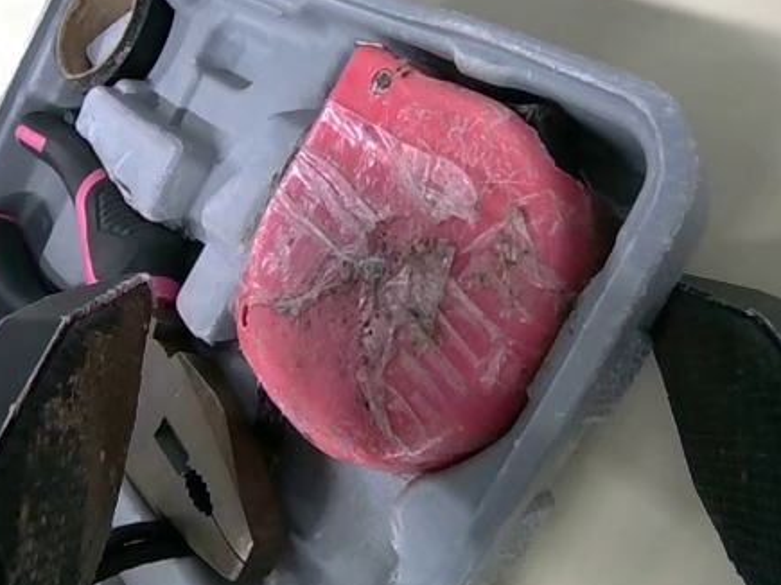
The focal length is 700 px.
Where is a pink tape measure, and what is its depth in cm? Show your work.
Pixel: (408, 273)
Edge pixels: (318, 445), (504, 105)
Size in pixels = sqrt((504 - 318)^2 + (445 - 105)^2) = 388 px
Actual size ≈ 5.6 cm
Distance = focal length * actual size / size in pixels = 700 * 5.6 / 388 = 10.1 cm
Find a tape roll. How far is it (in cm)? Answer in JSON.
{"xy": [110, 11], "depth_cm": 19.4}
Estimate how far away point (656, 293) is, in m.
0.082
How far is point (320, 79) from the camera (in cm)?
13.5
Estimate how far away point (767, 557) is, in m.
0.070
